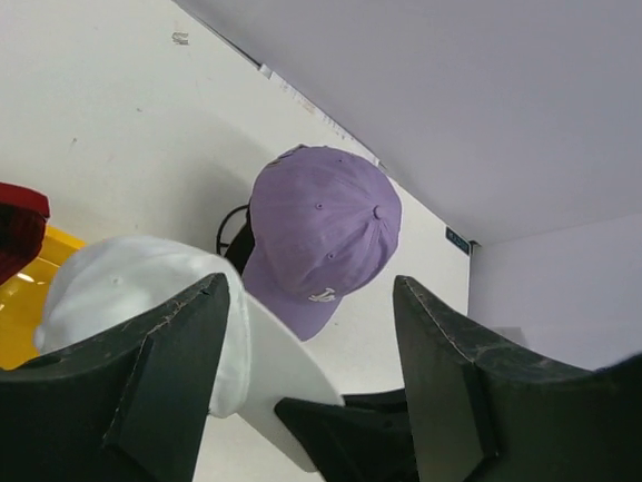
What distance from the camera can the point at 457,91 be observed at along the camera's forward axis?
2.435 feet

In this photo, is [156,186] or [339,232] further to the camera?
[156,186]

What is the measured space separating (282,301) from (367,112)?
1.479ft

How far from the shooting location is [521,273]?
41.75 inches

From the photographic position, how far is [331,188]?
0.467 metres

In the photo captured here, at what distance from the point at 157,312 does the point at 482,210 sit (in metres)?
1.028

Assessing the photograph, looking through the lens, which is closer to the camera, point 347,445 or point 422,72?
point 347,445

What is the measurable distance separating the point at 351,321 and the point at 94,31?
1.921ft

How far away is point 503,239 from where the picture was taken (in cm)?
113.1

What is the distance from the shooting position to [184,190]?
611 millimetres

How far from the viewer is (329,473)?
297mm

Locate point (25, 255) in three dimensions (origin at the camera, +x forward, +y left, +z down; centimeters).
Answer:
(44.7, 30.3, 1.5)

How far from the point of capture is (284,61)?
76.1 centimetres

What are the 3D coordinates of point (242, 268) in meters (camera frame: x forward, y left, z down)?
(0.551, 0.099, 0.035)

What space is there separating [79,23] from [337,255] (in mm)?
452

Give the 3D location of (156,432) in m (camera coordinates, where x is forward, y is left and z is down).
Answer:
(0.089, 0.033, 0.039)

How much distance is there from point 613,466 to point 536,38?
0.727 metres

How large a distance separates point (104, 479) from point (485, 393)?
0.209ft

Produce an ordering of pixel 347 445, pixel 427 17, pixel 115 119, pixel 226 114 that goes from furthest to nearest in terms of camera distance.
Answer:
1. pixel 226 114
2. pixel 427 17
3. pixel 115 119
4. pixel 347 445

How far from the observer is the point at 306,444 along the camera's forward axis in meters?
0.302

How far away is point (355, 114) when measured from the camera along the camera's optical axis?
2.755ft

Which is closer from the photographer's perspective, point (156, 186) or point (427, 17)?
point (156, 186)

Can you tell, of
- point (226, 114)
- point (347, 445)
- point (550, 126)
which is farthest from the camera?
point (550, 126)
